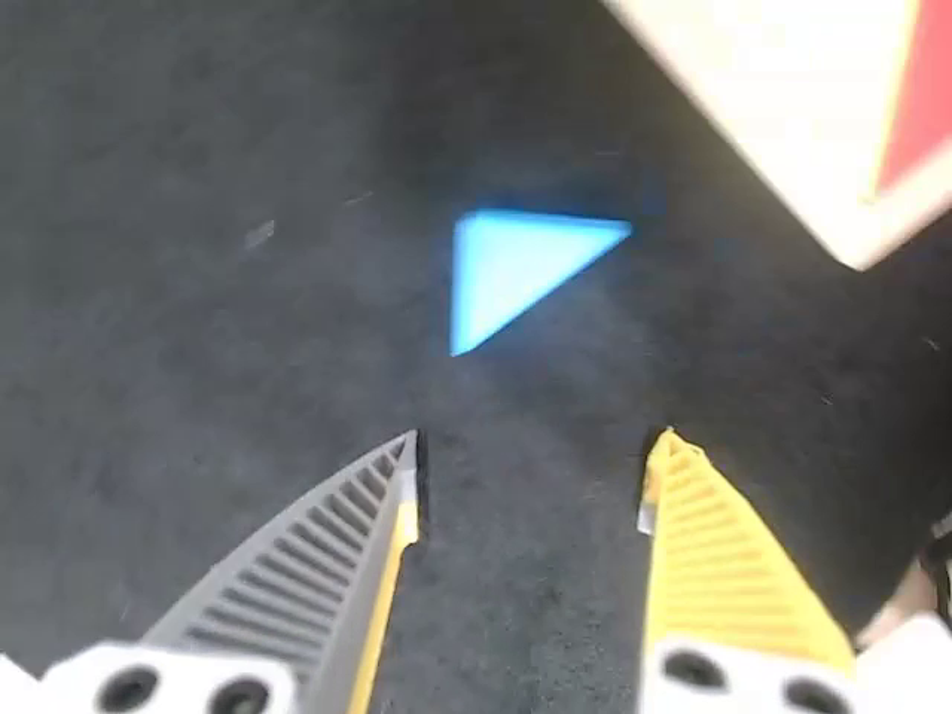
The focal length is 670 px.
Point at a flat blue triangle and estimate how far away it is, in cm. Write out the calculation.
Position in the image: (521, 268)
Endpoints: (482, 209), (545, 296)
Size in the image = sqrt((545 - 482)^2 + (296 - 209)^2) = 107 px
Real size ≈ 2.6 cm
Depth = focal length * real size / size in the image = 670 * 2.6 / 107 = 16.3 cm
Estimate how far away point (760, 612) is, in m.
0.08
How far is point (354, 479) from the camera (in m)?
0.11
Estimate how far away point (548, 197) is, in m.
0.16
